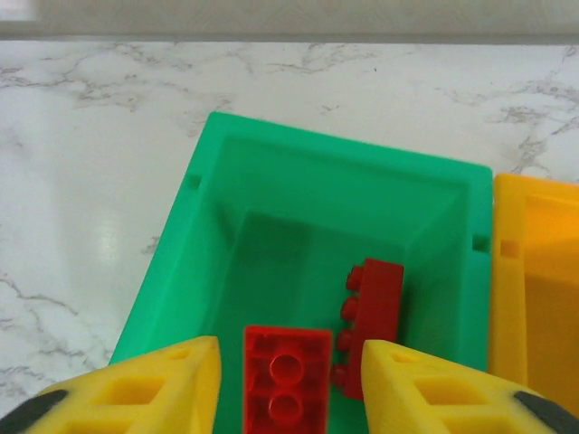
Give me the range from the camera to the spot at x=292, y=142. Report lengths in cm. 14.7 centimetres or so.
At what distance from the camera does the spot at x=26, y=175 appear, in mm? Roughly 229 millimetres from the viewpoint.
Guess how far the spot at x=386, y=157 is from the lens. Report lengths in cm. Its depth is about 14.5 centimetres.
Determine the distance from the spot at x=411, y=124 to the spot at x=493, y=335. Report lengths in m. Looks like 0.167 metres.
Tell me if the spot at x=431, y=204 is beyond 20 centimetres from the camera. no
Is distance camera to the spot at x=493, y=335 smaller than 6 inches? yes
